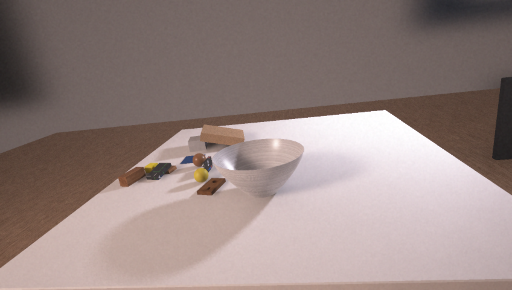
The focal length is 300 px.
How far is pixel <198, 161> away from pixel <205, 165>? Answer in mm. 62
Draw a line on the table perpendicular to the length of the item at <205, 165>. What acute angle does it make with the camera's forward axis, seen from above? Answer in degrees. 82
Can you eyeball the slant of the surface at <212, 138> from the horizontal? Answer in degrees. 90
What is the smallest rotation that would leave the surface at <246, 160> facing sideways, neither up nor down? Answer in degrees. 36
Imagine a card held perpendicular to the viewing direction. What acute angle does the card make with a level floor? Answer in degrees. 73
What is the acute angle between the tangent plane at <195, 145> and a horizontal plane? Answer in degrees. 90
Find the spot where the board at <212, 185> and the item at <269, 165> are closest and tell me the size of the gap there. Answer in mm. 55
